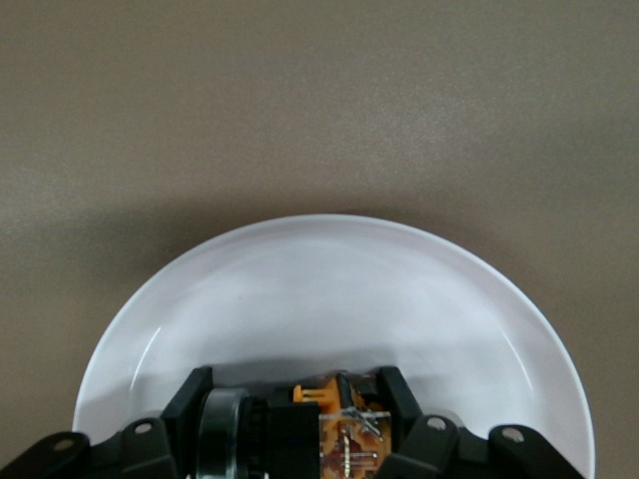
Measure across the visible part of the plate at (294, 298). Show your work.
Actual span ≈ 15.7 cm
Edge pixels: (112, 321), (567, 353)
Span in pixels = √((567 − 112)² + (353 − 321)²) = 456 px
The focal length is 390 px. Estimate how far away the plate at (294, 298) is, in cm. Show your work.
Depth = focal length × actual span / span in pixels = 390 × 15.7 / 456 = 13.4 cm
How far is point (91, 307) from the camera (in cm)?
14.9
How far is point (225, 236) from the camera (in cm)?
13.2
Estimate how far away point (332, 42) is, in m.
0.13
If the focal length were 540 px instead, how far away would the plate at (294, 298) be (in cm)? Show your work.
Depth = focal length × actual span / span in pixels = 540 × 15.7 / 456 = 18.6 cm
